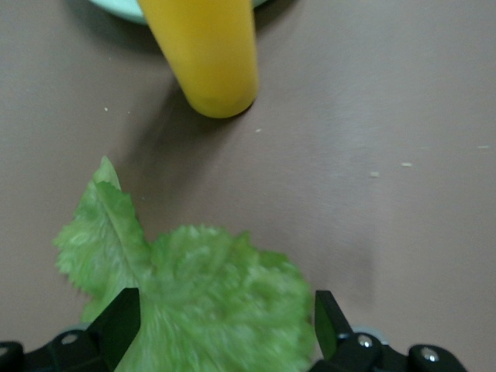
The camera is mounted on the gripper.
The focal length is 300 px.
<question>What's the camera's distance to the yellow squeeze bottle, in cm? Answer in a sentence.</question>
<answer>The yellow squeeze bottle sits about 12.1 cm away.</answer>
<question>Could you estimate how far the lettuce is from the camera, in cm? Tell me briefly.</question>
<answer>Estimated at 15.2 cm.</answer>
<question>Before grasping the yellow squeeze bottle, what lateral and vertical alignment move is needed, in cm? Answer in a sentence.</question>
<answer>The move is 0.7 cm to the left and 12.5 cm up.</answer>
